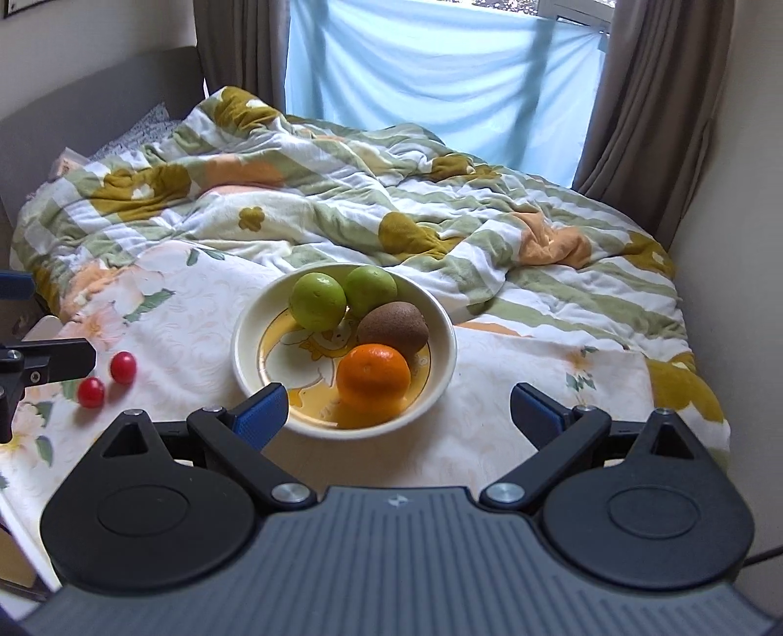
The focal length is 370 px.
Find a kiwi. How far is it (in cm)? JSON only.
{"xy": [398, 325], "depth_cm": 30.8}
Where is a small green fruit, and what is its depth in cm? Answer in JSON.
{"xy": [316, 301], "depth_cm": 31.3}
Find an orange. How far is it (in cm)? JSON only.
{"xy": [373, 376], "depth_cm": 26.2}
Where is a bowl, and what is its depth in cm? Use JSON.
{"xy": [270, 347], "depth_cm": 32.1}
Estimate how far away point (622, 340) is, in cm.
60.5
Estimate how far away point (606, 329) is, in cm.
62.7
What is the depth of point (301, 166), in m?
0.878
